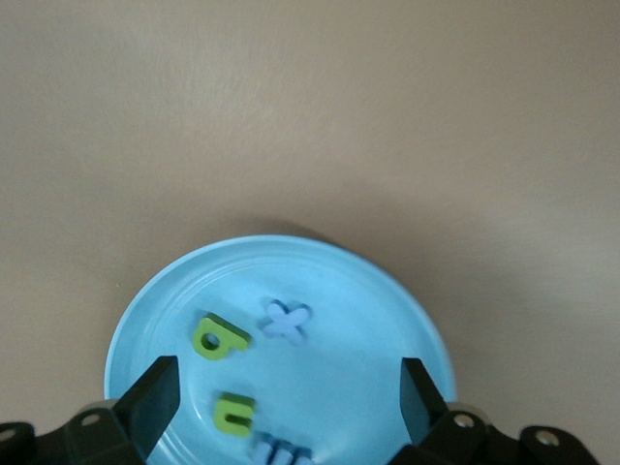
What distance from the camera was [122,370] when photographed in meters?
0.220

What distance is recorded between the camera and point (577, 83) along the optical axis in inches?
7.93

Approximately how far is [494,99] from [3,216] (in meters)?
0.297

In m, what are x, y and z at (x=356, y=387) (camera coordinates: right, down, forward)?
(0.027, 0.093, 0.232)

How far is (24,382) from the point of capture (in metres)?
0.246

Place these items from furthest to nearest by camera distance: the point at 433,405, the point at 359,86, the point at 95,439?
the point at 359,86 > the point at 433,405 > the point at 95,439

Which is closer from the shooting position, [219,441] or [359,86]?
[359,86]

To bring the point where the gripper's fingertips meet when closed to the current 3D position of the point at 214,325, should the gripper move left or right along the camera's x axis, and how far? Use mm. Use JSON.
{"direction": "left", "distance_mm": 49}

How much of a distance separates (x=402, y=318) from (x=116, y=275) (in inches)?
6.89

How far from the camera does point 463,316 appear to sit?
226 mm

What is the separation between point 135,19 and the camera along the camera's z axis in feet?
0.676

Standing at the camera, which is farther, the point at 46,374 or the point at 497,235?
the point at 46,374

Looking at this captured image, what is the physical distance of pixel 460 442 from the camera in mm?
96

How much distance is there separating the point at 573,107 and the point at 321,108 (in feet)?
0.453

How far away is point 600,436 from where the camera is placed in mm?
235

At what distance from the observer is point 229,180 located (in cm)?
21.9

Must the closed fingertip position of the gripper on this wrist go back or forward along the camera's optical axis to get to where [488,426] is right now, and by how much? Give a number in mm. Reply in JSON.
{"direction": "back", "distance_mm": 61}

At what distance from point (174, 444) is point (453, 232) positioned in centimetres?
22.0

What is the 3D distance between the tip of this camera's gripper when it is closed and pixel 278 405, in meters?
0.086

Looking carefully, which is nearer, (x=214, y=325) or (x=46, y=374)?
(x=214, y=325)

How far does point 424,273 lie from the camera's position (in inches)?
8.77

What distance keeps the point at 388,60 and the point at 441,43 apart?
2.9 centimetres

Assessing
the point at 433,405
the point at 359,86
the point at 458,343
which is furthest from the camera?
the point at 458,343

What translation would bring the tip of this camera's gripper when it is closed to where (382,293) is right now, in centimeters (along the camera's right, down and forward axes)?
(4.9, -3.0, 4.8)

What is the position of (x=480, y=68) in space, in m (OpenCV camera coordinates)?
(0.091, -0.092, 0.202)

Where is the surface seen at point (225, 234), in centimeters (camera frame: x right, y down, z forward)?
(-5.2, -0.1, 22.4)

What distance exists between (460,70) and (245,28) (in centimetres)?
12.0
